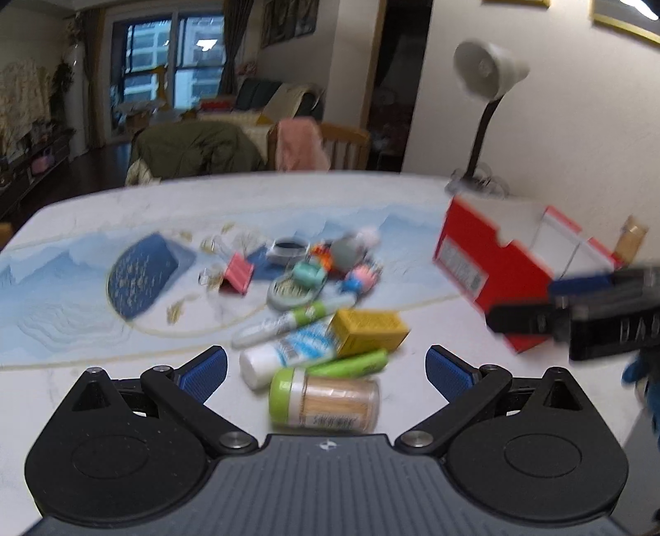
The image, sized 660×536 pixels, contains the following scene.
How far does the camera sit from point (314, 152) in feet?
4.043

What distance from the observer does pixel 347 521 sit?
39 mm

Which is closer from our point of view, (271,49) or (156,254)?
(156,254)

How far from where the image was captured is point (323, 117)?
206.0 centimetres

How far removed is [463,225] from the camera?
0.395 m

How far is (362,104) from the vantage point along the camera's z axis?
209.4 centimetres

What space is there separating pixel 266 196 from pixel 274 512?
589mm

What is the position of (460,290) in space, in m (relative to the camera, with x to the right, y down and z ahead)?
(0.190, 0.023, 0.415)

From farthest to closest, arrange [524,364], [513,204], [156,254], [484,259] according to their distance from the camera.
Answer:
[513,204] → [156,254] → [484,259] → [524,364]

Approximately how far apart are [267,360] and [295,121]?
44.95 inches

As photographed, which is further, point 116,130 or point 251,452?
point 116,130

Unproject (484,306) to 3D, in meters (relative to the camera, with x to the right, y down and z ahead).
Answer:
(0.207, 0.042, 0.371)

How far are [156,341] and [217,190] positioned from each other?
39.4cm

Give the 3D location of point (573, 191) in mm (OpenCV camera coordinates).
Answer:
(696, -235, 648)

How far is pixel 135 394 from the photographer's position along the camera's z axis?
0.076 meters

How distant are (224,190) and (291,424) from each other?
20.08 inches

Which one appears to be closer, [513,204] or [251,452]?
[251,452]

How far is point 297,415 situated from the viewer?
207 millimetres

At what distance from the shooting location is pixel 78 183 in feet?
7.944

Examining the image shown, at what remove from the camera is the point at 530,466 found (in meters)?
0.044

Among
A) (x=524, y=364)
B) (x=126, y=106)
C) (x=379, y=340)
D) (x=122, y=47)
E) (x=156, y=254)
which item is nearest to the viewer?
(x=379, y=340)

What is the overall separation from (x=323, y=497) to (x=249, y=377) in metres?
0.218

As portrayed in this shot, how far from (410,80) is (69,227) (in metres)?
4.771
